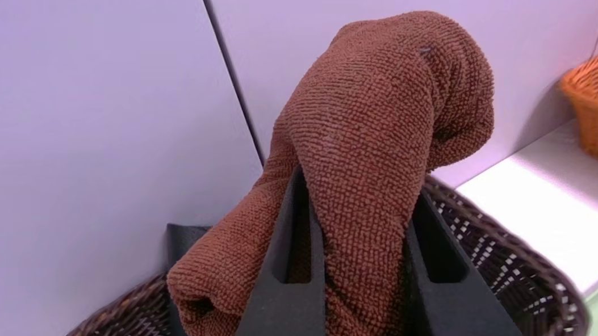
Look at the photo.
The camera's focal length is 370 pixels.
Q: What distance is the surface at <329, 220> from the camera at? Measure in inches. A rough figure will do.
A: Depth: 4 inches.
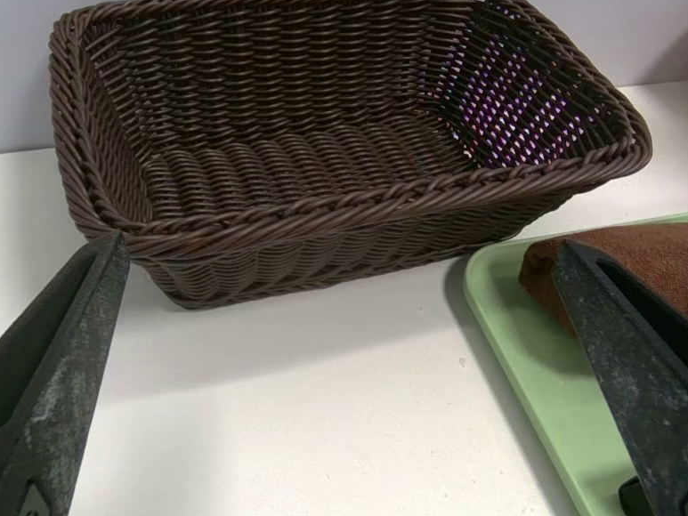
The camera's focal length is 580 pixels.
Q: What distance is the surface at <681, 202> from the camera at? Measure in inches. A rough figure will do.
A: Depth: 17 inches.
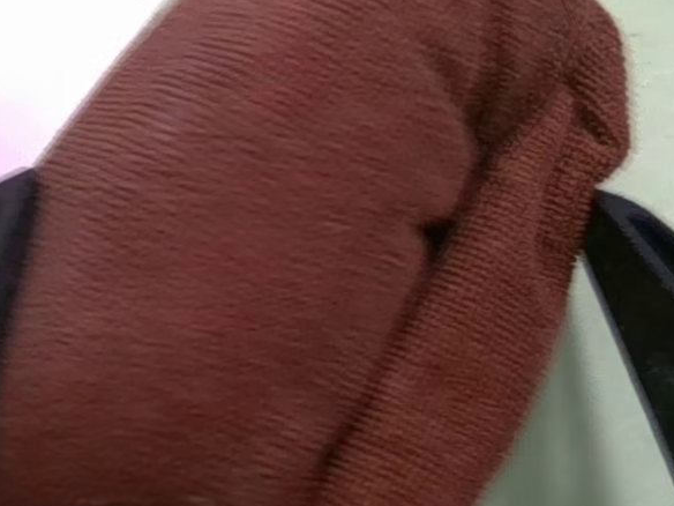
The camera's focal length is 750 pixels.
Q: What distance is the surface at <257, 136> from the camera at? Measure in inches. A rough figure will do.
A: Depth: 4 inches.
